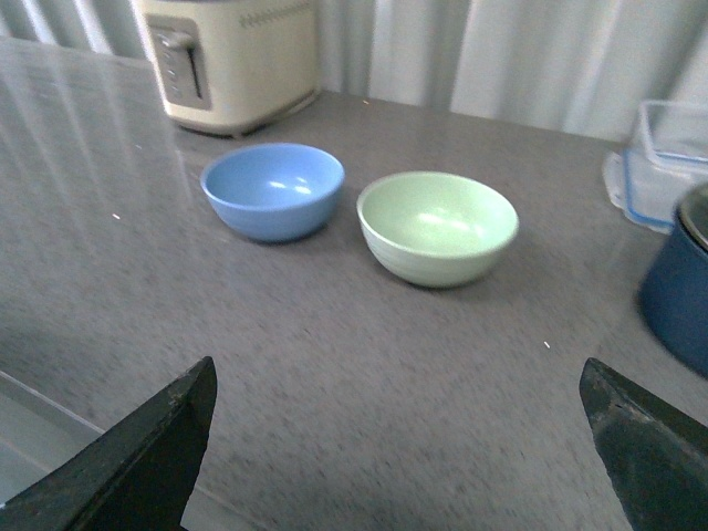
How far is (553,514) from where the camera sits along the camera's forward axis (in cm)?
23.8

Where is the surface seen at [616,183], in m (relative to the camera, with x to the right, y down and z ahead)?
(0.320, -0.107, 0.534)

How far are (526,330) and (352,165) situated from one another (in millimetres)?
326

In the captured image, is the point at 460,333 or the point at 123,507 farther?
the point at 460,333

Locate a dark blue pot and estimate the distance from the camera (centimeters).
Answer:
[677, 278], 31.7 centimeters

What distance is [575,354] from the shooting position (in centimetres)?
32.8

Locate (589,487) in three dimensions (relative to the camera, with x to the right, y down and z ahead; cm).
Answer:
(13.4, 12.4, 24.9)

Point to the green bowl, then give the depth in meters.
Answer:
(439, 227), 0.435 meters

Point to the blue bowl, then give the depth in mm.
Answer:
(273, 188), 481 mm

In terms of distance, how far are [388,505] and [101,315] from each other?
0.267 m

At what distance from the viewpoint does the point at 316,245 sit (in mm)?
434

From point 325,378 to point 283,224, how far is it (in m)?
0.147

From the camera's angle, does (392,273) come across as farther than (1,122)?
No

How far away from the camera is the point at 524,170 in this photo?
573mm

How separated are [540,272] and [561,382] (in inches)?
4.97

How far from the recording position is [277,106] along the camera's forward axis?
0.674 metres

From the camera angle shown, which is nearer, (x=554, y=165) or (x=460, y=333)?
(x=460, y=333)

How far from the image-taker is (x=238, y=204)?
0.451 metres

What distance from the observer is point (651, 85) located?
0.610 meters

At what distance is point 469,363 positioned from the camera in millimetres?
320
